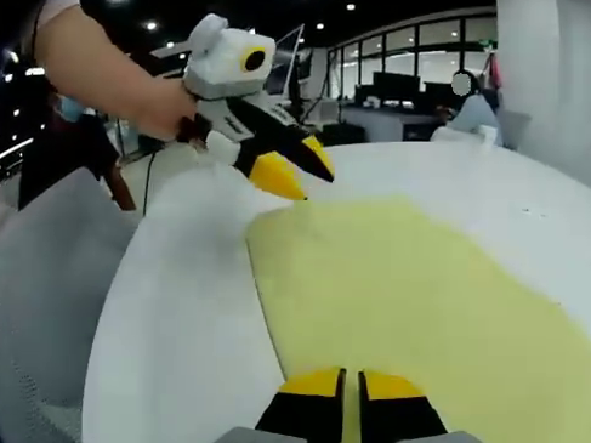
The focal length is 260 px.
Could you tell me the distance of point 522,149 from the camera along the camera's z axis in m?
1.508

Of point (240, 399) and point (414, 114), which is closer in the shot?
point (240, 399)

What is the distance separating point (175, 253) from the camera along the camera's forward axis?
28.0 cm

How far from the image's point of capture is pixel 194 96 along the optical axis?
0.213 meters

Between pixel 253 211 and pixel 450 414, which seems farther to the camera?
pixel 253 211

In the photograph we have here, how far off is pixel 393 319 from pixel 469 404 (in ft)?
0.264

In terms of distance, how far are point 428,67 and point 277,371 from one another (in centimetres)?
469.2

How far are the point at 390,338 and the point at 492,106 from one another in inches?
104.60

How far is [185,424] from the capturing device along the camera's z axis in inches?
4.26

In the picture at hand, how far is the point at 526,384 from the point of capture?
8.5 cm

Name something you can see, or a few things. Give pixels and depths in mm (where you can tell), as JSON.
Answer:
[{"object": "garment", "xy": [430, 312], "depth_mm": 159}, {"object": "grey mesh chair", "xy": [28, 312]}]

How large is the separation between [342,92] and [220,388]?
23.104 ft

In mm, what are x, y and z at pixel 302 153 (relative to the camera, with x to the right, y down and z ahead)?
(5, -63, 234)

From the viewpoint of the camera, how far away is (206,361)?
0.494 ft

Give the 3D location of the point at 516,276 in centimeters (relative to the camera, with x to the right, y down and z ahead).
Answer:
(20.4, 4.6, 17.1)

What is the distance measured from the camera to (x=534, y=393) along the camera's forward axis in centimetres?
7.6

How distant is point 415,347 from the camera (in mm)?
136

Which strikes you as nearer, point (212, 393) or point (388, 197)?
point (212, 393)
